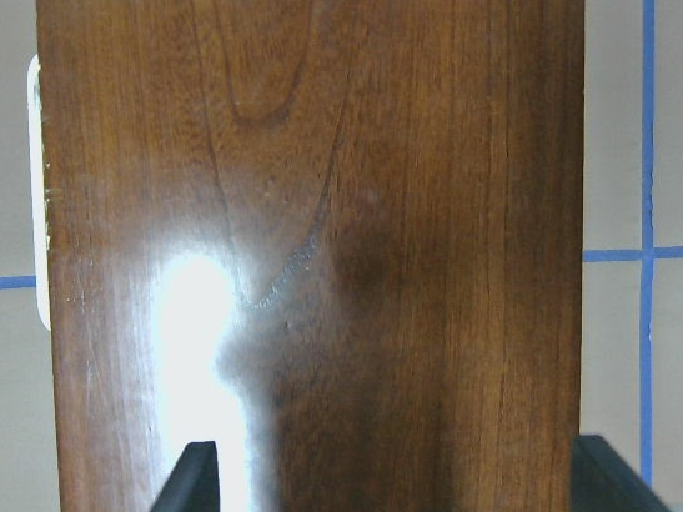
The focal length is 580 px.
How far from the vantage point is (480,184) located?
0.638ft

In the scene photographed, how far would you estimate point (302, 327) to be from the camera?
7.91 inches

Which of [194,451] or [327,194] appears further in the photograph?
[327,194]

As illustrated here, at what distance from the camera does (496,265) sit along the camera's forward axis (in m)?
0.20

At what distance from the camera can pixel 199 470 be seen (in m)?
0.13

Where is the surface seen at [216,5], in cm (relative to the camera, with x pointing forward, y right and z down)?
(18.8, -4.1, -8.2)

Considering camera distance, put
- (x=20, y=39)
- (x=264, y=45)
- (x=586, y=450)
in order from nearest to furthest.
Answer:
(x=586, y=450) → (x=264, y=45) → (x=20, y=39)

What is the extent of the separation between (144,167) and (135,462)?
0.340 ft

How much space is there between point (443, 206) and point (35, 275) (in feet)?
1.40

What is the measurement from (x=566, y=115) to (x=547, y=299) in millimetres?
63

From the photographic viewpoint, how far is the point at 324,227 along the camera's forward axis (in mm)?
197

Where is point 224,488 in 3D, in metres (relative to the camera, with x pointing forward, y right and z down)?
(0.207, -0.042, 0.083)

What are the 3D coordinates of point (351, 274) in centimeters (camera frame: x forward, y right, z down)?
(19.9, 0.3, 0.6)

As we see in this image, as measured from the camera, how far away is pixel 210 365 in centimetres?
20.3

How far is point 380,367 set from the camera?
203 mm

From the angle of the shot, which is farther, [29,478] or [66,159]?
[29,478]

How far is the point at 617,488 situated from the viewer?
12.1 centimetres

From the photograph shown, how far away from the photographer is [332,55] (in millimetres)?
190

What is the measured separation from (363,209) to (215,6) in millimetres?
83

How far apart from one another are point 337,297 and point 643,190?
0.40 metres

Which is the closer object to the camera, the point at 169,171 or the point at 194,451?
the point at 194,451

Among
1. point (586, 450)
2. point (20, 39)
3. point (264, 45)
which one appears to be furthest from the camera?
point (20, 39)

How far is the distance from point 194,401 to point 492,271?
0.11 m
